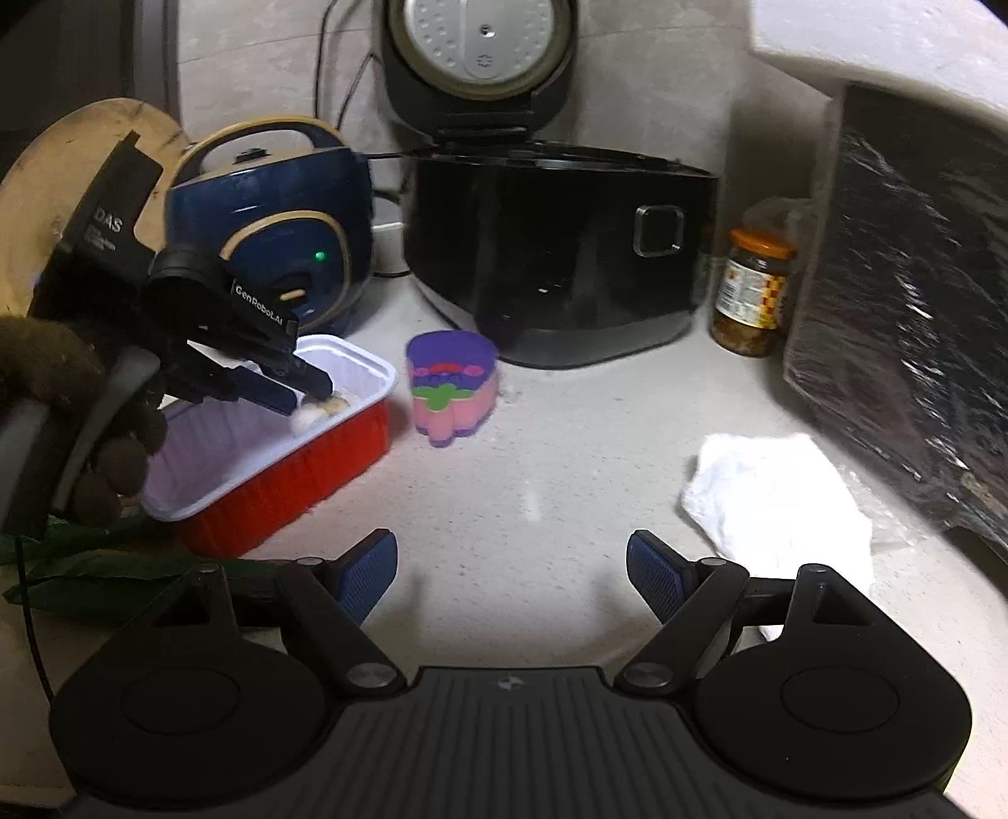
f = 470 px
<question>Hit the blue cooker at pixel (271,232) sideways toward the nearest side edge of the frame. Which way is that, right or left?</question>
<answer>Left.</answer>
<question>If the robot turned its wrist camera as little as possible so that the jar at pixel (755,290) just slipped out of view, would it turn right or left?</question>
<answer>Left.</answer>
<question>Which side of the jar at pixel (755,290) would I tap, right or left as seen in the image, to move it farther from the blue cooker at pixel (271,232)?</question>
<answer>Left.</answer>
